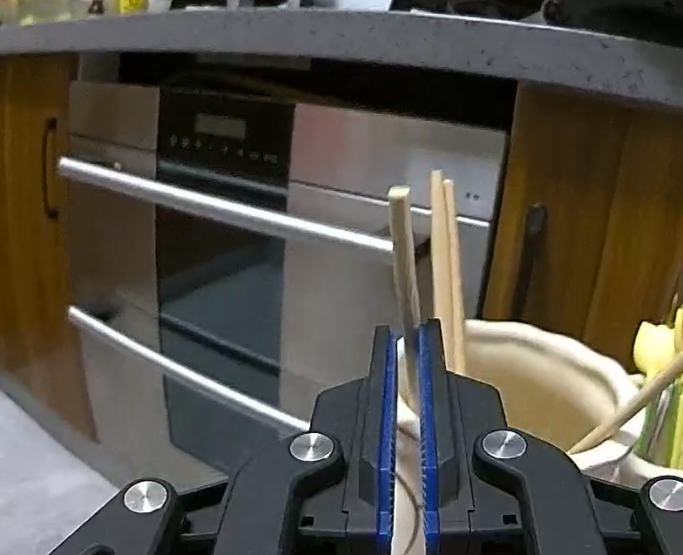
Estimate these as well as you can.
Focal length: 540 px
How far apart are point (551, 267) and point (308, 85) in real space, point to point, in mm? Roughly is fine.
Approximately 351 millimetres.
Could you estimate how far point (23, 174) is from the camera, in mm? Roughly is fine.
Approximately 750 millimetres.
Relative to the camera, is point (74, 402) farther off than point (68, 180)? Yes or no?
Yes.
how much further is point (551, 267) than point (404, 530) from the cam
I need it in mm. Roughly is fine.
Approximately 273 millimetres.
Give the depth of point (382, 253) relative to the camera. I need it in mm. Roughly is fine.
Approximately 428 millimetres.
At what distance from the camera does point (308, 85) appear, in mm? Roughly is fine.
Approximately 595 millimetres.
